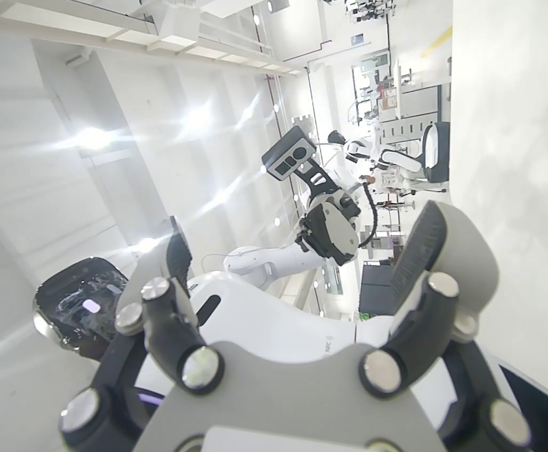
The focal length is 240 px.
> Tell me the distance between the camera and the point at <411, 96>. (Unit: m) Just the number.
2.72
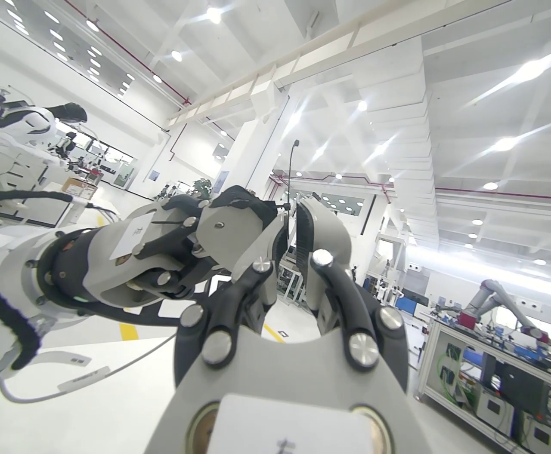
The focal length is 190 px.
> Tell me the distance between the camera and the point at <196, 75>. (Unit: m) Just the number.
5.51
